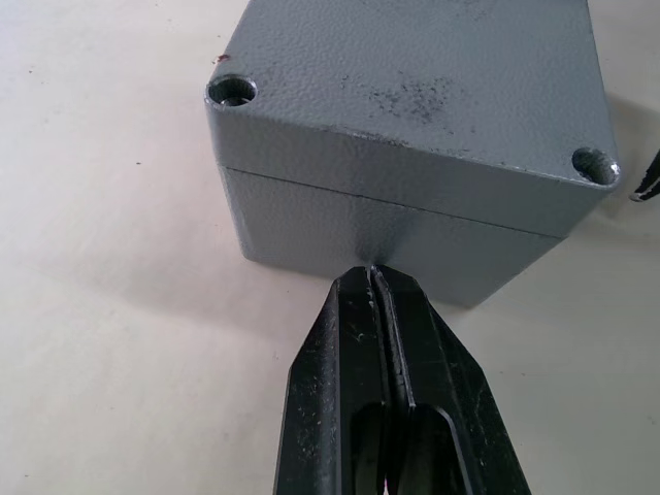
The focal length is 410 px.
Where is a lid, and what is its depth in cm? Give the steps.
Location: (414, 94)
Opposite edges: (218, 118), (607, 118)
Apparent size = 607 - 218 = 389 px
Actual size: about 6.7 cm
Distance = focal length * actual size / apparent size = 410 * 6.7 / 389 = 7.1 cm
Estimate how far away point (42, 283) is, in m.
0.108
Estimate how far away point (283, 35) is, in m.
0.072
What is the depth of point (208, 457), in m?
0.092
